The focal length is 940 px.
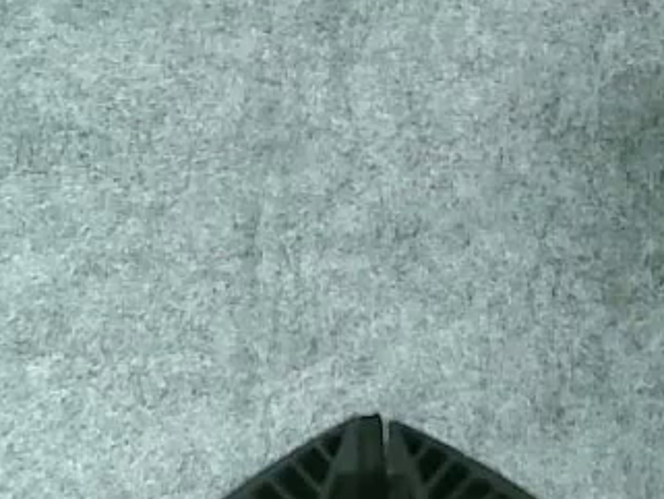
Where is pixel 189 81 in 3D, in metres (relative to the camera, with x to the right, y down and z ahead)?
(-0.035, -0.042, 0.242)

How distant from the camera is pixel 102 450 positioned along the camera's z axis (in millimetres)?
258

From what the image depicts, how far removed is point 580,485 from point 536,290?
55 millimetres

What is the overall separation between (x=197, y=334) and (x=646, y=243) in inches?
4.68

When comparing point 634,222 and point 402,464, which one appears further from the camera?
point 634,222

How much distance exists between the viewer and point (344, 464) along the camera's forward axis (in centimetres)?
12.1

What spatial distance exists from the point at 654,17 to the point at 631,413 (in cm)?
10.2

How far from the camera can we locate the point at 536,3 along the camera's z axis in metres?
0.230

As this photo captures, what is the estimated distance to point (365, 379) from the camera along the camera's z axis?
24.8 cm

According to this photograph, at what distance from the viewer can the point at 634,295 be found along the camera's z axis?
9.34 inches

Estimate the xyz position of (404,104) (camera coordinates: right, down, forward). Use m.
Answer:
(0.018, -0.037, 0.238)

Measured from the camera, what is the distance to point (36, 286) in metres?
0.253

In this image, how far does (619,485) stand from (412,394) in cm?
6.1

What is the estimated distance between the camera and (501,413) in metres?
0.246

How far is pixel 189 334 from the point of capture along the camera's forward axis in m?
0.251

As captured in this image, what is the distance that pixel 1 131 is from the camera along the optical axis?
0.814ft

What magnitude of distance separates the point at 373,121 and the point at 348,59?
0.054ft

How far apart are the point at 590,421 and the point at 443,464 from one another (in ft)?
0.439

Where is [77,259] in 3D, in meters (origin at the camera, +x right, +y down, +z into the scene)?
(-0.065, 0.003, 0.251)
